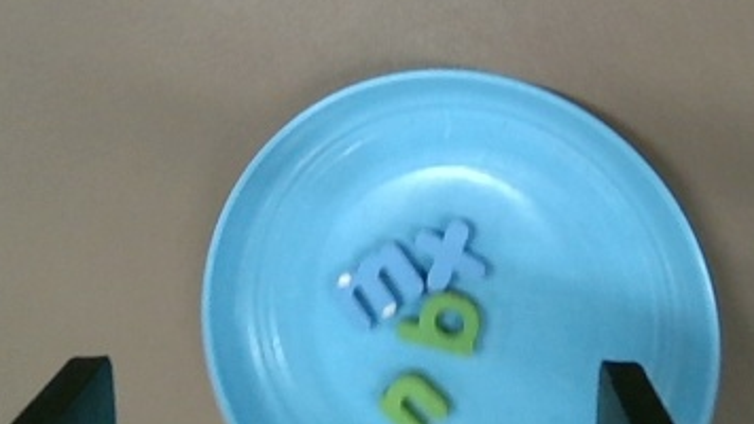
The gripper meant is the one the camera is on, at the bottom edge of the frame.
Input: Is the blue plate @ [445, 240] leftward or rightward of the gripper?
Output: right
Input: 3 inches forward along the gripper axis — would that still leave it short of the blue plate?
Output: yes
